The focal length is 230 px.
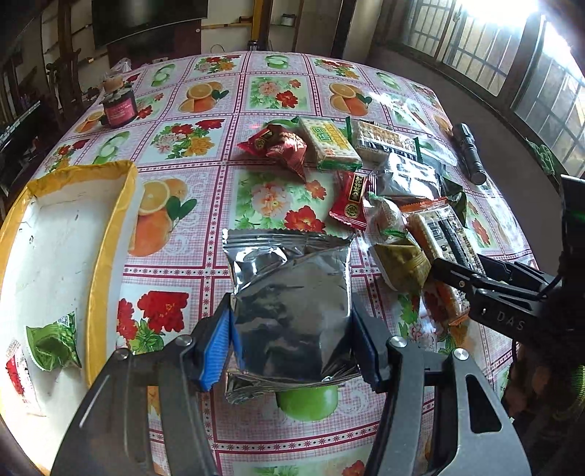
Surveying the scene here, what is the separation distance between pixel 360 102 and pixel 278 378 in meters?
0.389

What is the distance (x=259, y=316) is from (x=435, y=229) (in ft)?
0.559

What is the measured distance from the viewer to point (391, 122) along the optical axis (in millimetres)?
309

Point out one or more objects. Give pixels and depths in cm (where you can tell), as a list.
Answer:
- silver foil snack bag [293,293]: 10.2 cm
- pink-labelled jar [119,108]: 22.3 cm
- green packet [55,344]

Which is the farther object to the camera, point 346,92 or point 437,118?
point 437,118

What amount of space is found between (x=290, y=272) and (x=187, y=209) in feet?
0.401

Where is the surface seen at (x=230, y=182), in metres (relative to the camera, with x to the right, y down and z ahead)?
(-0.056, -0.055, 0.200)

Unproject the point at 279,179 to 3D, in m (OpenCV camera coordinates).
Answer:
(-0.010, -0.059, 0.209)

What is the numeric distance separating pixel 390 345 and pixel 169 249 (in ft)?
0.521

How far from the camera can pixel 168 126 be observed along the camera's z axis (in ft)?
0.819

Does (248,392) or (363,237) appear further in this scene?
(363,237)

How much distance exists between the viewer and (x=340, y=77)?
1.091ft

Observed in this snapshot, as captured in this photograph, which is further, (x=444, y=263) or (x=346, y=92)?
(x=346, y=92)

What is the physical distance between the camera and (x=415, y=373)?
5.7 centimetres

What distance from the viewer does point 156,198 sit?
182 millimetres

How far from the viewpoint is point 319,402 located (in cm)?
11.3

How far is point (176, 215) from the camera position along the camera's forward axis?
174 millimetres

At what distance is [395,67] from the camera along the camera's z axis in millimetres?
1204
